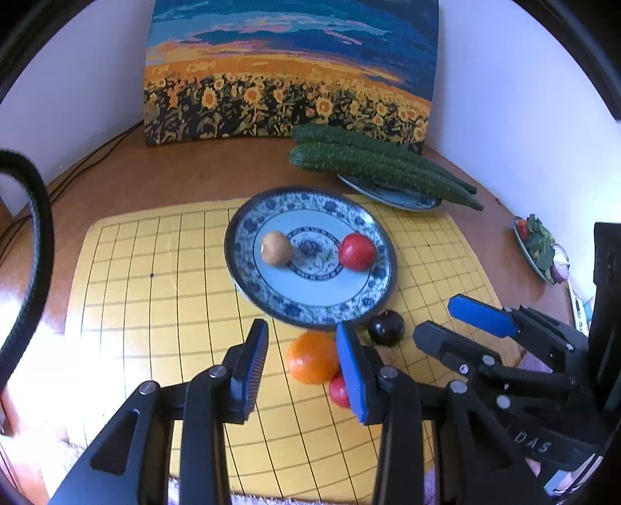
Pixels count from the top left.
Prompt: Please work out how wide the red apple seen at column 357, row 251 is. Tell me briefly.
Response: Close to 32 mm.

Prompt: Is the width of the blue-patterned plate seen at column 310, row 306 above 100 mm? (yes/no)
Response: yes

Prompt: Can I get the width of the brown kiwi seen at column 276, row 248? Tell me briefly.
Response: Around 24 mm across.

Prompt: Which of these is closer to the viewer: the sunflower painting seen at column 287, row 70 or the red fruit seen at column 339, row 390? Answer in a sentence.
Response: The closer one is the red fruit.

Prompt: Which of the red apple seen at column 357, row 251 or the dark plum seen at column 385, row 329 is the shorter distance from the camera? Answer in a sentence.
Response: That's the dark plum.

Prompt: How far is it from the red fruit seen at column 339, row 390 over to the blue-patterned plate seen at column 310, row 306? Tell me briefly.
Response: 68 mm or so.

